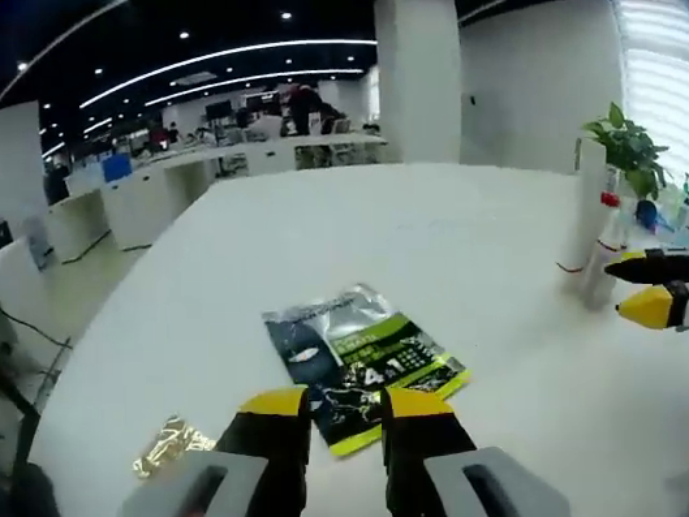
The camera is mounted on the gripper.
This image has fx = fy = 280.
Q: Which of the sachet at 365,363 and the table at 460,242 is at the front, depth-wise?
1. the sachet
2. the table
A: 1.
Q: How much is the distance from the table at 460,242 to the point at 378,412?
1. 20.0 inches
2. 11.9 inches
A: 2.
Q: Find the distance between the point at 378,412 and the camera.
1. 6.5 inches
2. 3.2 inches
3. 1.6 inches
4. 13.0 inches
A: 1.
